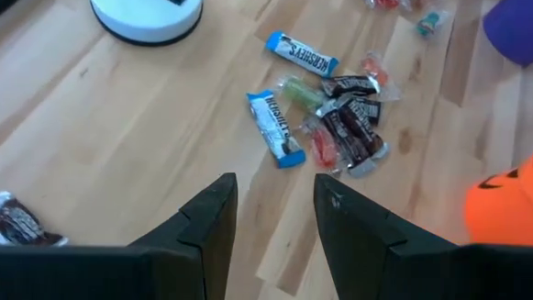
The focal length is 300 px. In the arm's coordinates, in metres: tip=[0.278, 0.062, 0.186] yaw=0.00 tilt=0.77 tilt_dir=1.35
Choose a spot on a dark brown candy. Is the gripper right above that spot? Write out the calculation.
Dark brown candy: pixel (356, 84)
Spot straight below the gripper: (220, 235)
Error right in the image ≈ 0.162 m
Error up in the image ≈ 0.182 m
Image right, in the arm's axes = (cos(yaw), sin(yaw)) = (cos(0.00), sin(0.00)) = (1.000, 0.000)
Image up, in the arm's axes = (-sin(yaw), cos(yaw)) = (0.000, 1.000)
Move = error right × image right + error up × image up = 0.162 × (1.000, 0.000) + 0.182 × (0.000, 1.000) = (0.162, 0.182) m
Goal = tip + move = (0.278, 0.062) + (0.162, 0.182) = (0.440, 0.244) m
Length of the move = √(0.162² + 0.182²) = 0.244 m
Lined up (within 0.02 m)? 0.244 ≥ 0.02, so no
